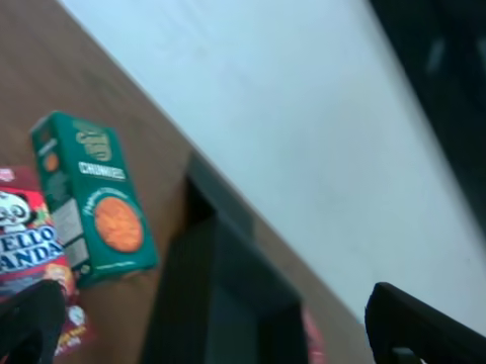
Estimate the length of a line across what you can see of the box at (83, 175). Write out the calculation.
True span ~ 16.3 cm
Opposite edges: (62, 113), (118, 276)
Span in the image = sqrt((118 - 62)**2 + (276 - 113)**2) = 172 px
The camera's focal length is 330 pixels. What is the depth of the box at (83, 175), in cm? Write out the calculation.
Depth = focal length * true span / span in the image = 330 * 16.3 / 172 = 31.3 cm
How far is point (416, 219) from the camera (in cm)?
76.6
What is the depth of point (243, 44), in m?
0.56
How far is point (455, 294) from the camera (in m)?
0.91
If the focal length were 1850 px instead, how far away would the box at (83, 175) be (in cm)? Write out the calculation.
Depth = focal length * true span / span in the image = 1850 * 16.3 / 172 = 175.3 cm
